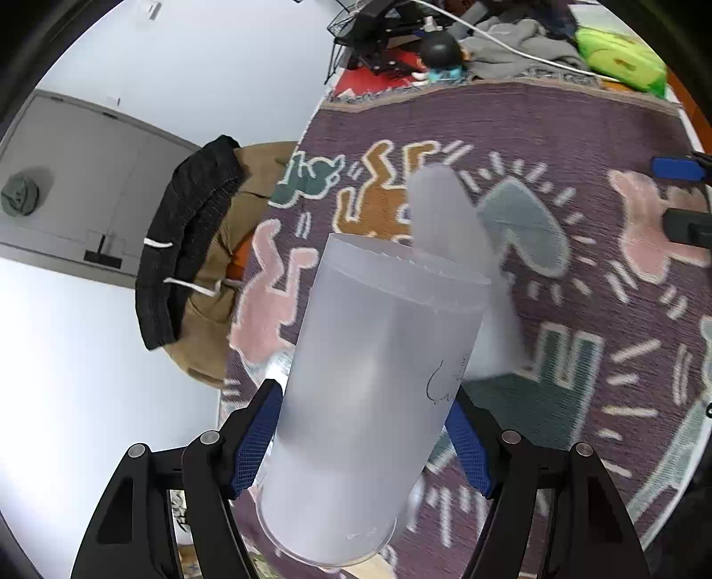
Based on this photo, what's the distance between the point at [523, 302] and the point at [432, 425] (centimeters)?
16.9 centimeters
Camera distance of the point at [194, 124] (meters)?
0.984 meters
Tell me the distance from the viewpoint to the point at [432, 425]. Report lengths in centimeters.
9.2 centimeters
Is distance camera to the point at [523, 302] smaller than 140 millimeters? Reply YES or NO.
NO
